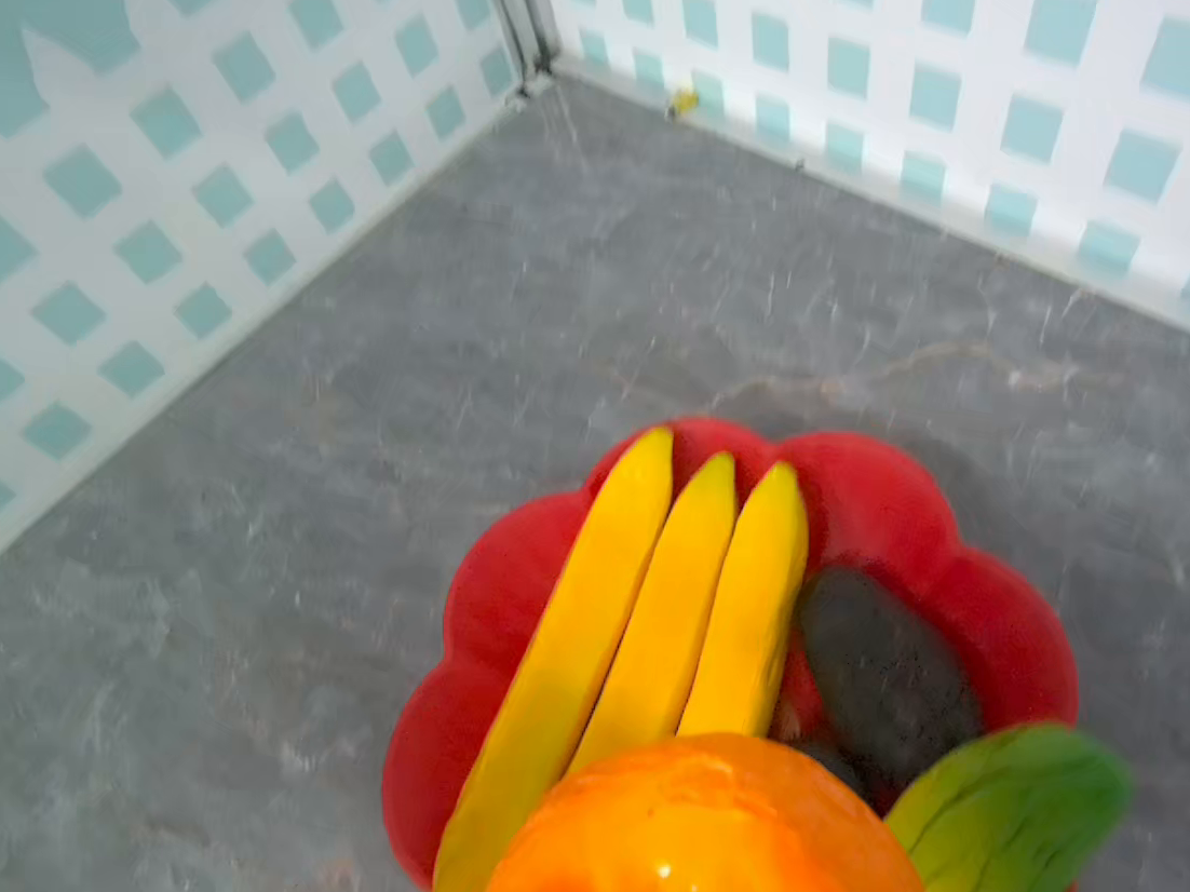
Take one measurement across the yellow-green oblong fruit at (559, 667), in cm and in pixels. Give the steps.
Actual size: about 3.3 cm
Edge pixels: (525, 652), (600, 687)
Size in pixels = sqrt((600 - 525)^2 + (687 - 652)^2) = 83 px
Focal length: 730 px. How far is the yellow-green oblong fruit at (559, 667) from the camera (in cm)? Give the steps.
Depth = focal length * actual size / size in pixels = 730 * 3.3 / 83 = 29.0 cm
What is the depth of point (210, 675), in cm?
37.0
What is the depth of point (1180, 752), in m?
0.286
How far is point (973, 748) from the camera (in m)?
0.227
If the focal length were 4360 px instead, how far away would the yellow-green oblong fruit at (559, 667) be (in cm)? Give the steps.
Depth = focal length * actual size / size in pixels = 4360 * 3.3 / 83 = 173.3 cm
